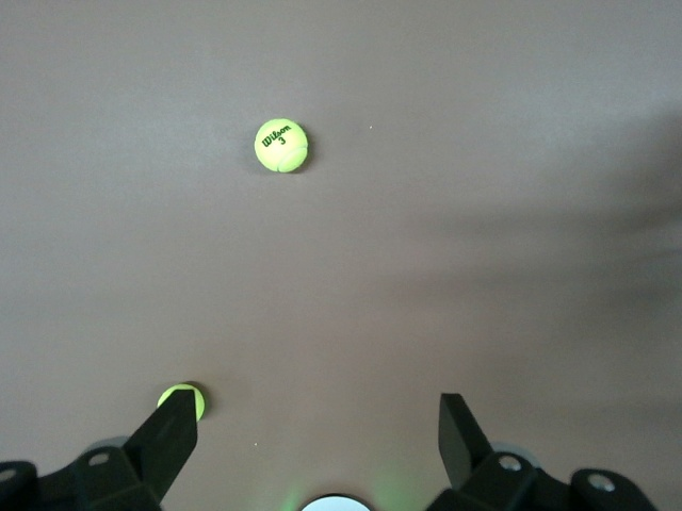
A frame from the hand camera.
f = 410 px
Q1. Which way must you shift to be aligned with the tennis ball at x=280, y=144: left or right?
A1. Going by the photo, left.

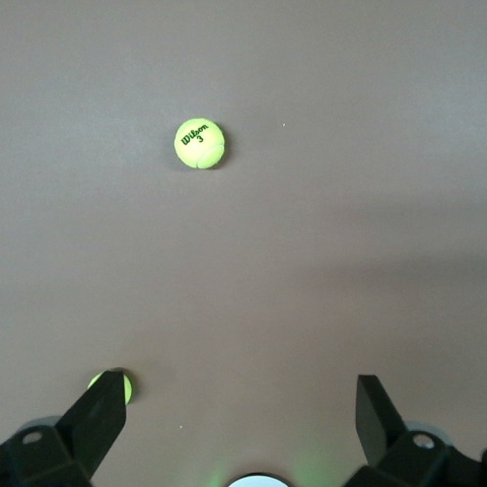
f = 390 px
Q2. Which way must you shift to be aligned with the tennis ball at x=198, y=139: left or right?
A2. Going by the photo, left.

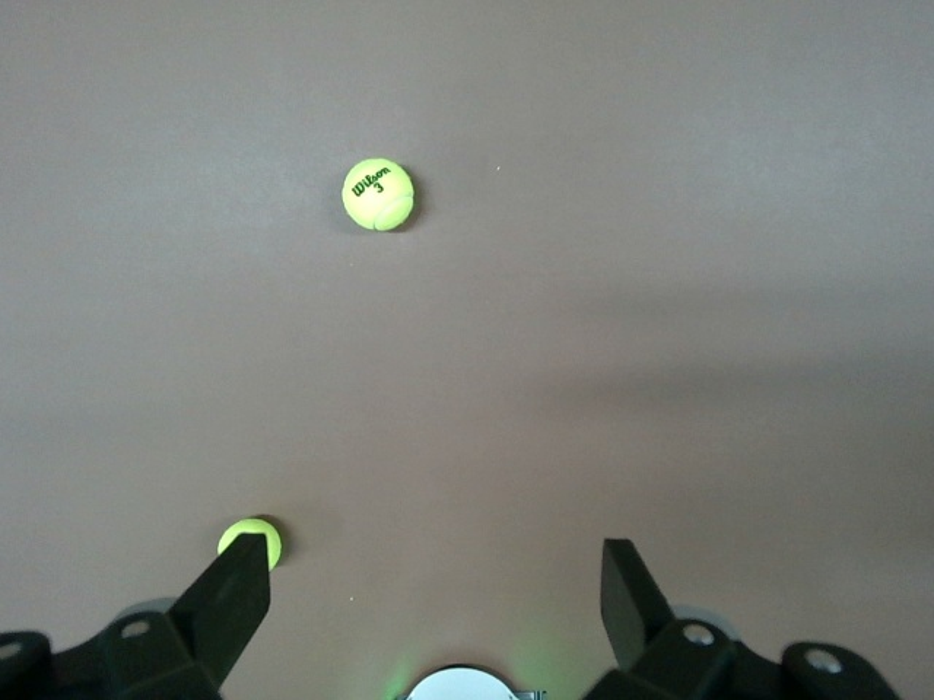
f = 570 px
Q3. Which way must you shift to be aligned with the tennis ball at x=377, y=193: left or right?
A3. Going by the photo, left.

